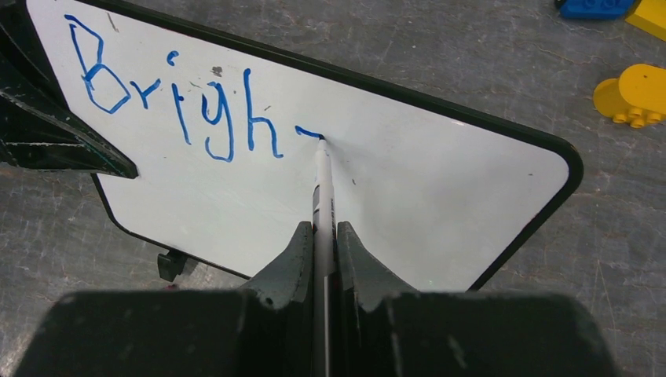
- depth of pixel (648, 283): 301 millimeters.
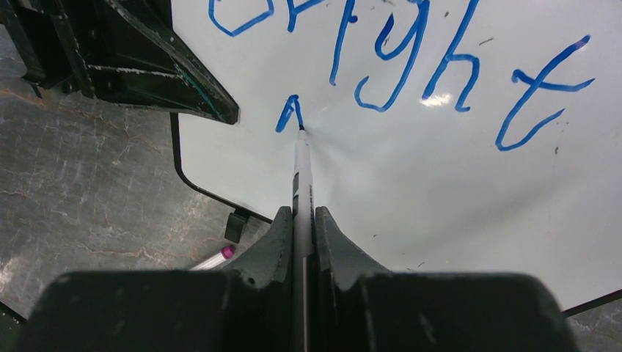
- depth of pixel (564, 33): 114 millimeters.
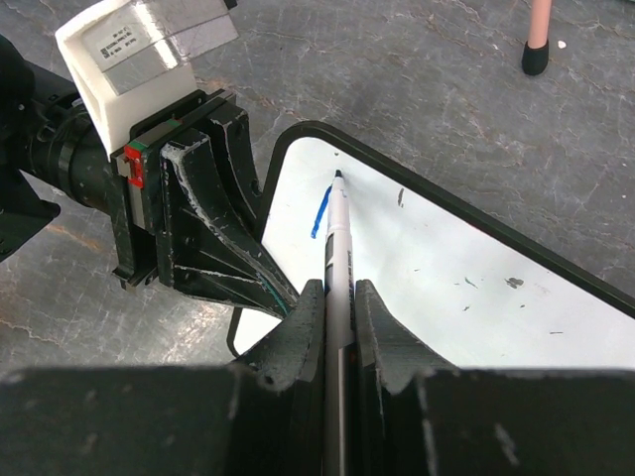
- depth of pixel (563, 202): 328 millimeters.
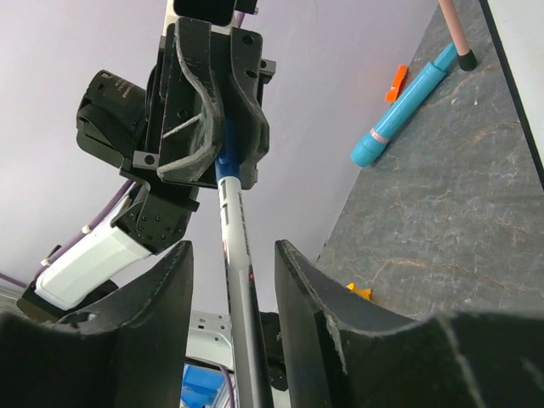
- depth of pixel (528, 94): 258 millimeters.
